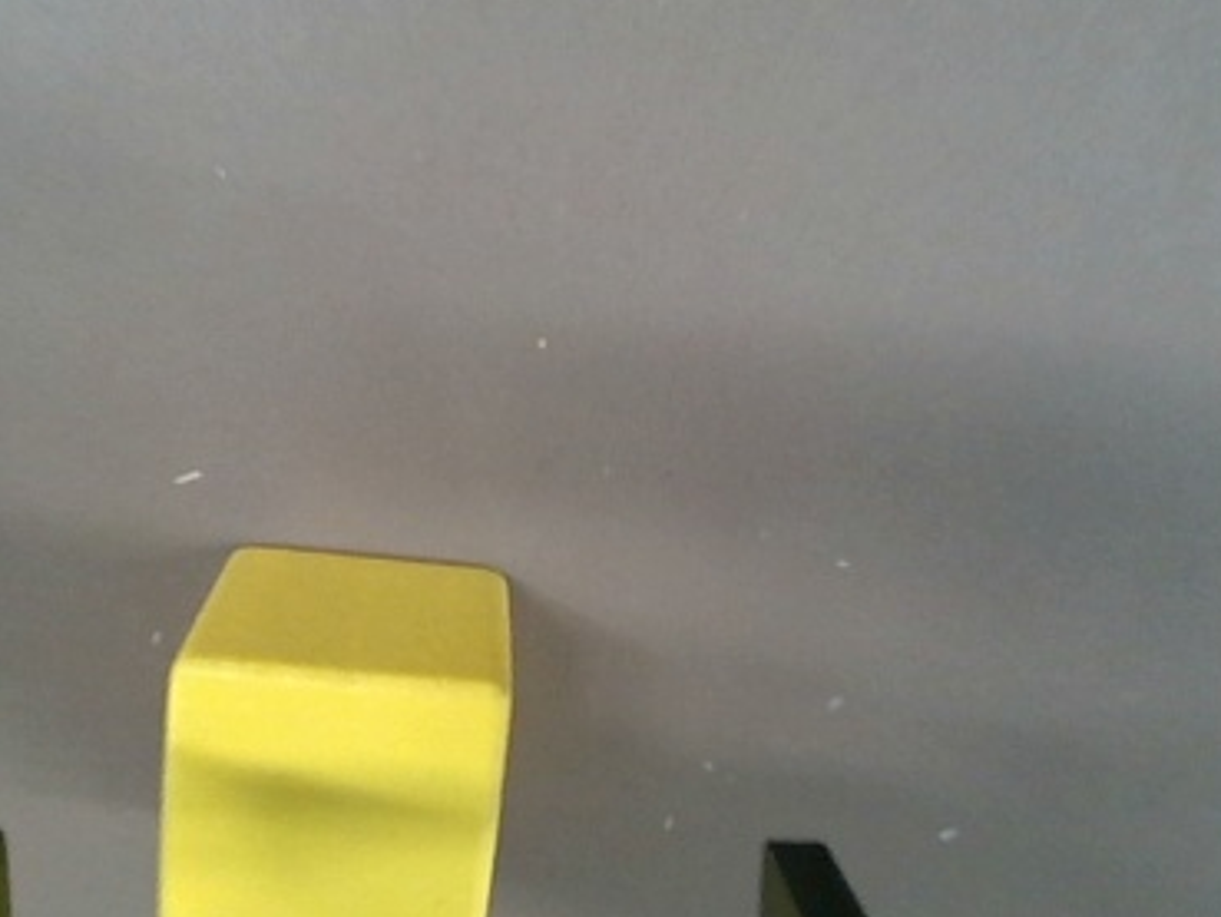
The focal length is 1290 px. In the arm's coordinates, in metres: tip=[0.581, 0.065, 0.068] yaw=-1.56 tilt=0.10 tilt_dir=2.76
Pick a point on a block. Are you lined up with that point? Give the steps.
Block: pixel (335, 763)
Going straight down, the gripper lands at: (411, 781)
Error right in the image: about -0.011 m
Error up in the image: about 0.003 m
Image right, in the arm's axes = (cos(yaw), sin(yaw)) = (cos(-1.56), sin(-1.56)) = (0.011, -1.000)
Image up, in the arm's axes = (-sin(yaw), cos(yaw)) = (1.000, 0.011)
Move = error right * image right + error up * image up = -0.011 * (0.011, -1.000) + 0.003 * (1.000, 0.011) = (0.003, 0.011) m
Goal = tip + move = (0.581, 0.065) + (0.003, 0.011) = (0.584, 0.076) m
Length of the move = sqrt(0.003^2 + 0.011^2) = 0.011 m
Lined up (within 0.02 m)? 0.011 < 0.02, so yes
